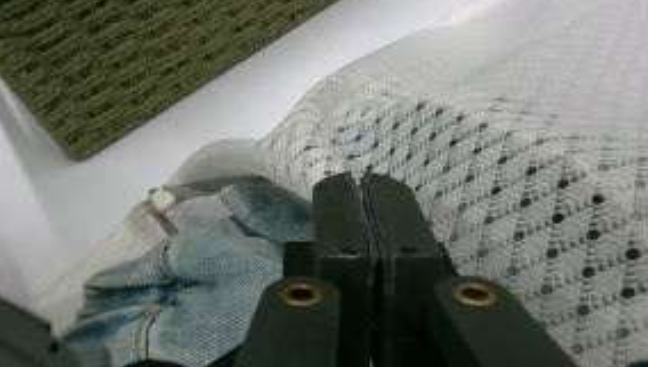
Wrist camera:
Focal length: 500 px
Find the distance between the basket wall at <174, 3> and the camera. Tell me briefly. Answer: Depth: 12.0 inches.
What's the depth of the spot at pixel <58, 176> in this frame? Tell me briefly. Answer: About 12.5 inches.
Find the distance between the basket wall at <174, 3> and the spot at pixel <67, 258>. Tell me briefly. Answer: Close to 6.5 inches.
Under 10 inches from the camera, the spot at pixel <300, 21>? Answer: no
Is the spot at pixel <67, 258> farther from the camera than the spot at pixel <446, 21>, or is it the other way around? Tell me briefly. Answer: The spot at pixel <446, 21> is further.
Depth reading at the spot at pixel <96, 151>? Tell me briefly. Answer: Maybe 12.8 inches.
